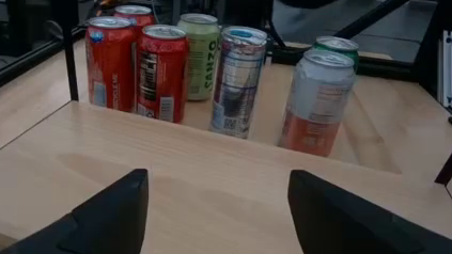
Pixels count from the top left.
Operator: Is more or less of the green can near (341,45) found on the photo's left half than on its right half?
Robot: less
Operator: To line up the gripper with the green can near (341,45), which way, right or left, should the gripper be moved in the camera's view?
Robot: right
